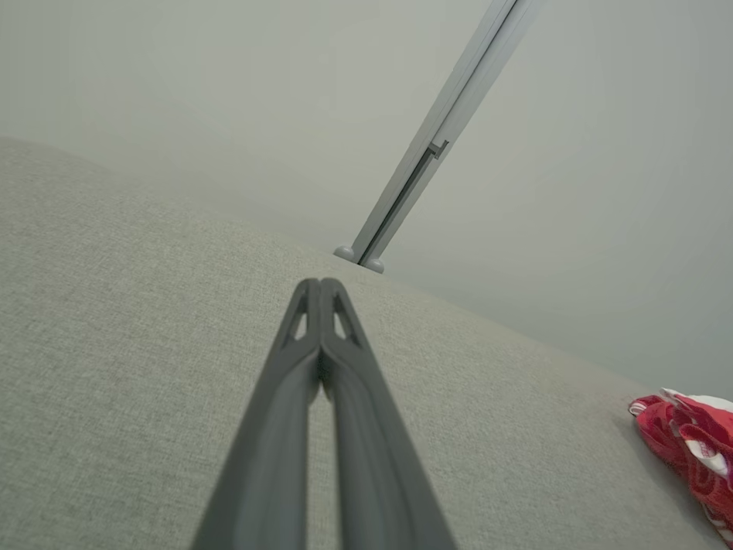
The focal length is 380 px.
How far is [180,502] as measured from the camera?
16.9 cm

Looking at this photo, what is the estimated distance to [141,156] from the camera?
66.3cm

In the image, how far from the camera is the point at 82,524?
0.145m

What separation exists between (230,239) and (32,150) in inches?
9.18

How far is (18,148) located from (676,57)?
3.009 feet

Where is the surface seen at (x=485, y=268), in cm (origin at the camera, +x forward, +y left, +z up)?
(82.1, -24.6, 1.3)

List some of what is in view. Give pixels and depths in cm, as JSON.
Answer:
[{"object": "garment", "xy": [724, 462], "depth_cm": 34.3}]

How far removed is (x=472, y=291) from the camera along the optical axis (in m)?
0.851

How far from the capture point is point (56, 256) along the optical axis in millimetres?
242

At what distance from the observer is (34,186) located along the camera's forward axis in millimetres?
295

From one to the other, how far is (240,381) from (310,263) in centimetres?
18.8

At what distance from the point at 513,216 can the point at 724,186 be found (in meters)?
0.383

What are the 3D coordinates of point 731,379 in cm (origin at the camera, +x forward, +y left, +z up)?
(100.2, -90.7, -26.0)

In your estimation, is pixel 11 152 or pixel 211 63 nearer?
pixel 11 152

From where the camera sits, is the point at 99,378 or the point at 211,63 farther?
the point at 211,63

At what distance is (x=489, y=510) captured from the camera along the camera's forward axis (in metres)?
0.251

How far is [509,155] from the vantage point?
0.698 metres

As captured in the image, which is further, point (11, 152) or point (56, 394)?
point (11, 152)
